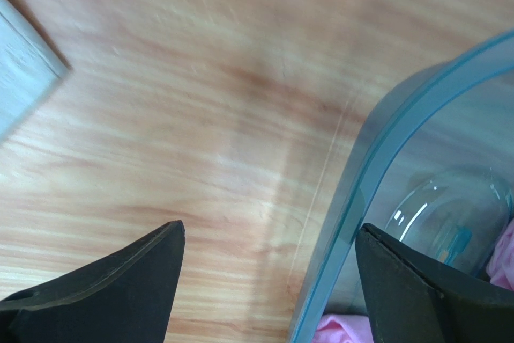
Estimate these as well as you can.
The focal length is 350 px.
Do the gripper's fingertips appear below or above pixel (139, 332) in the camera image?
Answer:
The gripper's fingertips appear above pixel (139, 332) in the camera image.
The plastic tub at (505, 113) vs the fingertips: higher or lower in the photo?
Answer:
In the photo, the plastic tub at (505, 113) appears higher than the fingertips.
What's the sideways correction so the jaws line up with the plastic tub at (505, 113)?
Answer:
Measured sideways from the fingers, the position of the plastic tub is 5.8 inches right.
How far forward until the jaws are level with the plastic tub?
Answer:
The forward distance from the fingertips along the gripper's pointing direction to the plastic tub is 3.6 inches.
